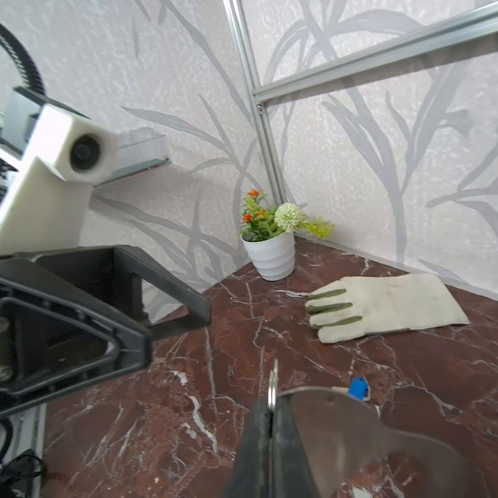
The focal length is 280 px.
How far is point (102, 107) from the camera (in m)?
0.597
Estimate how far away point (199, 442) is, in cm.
40.8
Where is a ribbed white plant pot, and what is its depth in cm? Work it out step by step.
Position in the image: (269, 255)
Edge pixels: (251, 261), (295, 253)
Span in pixels = sqrt((295 - 251)^2 + (261 - 253)^2) = 45 px
Physical span ≈ 10.8 cm
Distance from the camera = focal length * physical span / span in pixels = 280 * 10.8 / 45 = 67.2 cm
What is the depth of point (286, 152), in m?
0.803
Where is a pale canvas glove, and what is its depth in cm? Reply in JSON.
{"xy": [383, 306], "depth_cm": 51.2}
